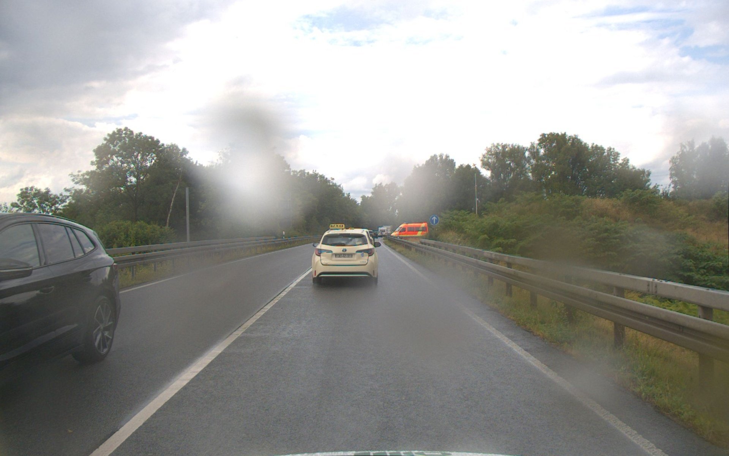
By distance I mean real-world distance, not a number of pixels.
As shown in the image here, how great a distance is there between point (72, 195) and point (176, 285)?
62.5 m

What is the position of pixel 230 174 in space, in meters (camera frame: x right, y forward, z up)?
(-11.37, 49.80, 3.86)

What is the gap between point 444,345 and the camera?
7.93 meters

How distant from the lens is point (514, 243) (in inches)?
1100

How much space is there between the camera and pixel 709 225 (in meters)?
58.2

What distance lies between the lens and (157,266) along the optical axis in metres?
20.6

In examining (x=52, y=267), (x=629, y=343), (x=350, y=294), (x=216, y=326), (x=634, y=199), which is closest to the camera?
(x=52, y=267)

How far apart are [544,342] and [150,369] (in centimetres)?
501

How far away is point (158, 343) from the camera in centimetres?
806

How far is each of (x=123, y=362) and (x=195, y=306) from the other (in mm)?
4873

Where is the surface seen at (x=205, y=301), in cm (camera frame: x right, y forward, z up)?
(-338, 1260, -152)

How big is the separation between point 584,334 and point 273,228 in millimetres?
58712

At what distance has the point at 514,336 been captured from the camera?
28.0ft

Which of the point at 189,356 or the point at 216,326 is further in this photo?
the point at 216,326

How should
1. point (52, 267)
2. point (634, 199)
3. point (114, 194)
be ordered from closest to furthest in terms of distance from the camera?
point (52, 267) → point (634, 199) → point (114, 194)

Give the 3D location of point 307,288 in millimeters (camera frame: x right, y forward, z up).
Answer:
(-1546, 15067, -1516)

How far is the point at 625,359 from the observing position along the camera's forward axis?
23.0ft

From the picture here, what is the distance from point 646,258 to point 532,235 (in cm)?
784

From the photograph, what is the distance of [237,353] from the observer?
7445 mm

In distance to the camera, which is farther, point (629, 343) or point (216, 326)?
point (216, 326)

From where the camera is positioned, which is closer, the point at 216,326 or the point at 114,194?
the point at 216,326

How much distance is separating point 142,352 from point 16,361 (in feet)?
7.64

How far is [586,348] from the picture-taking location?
7537mm
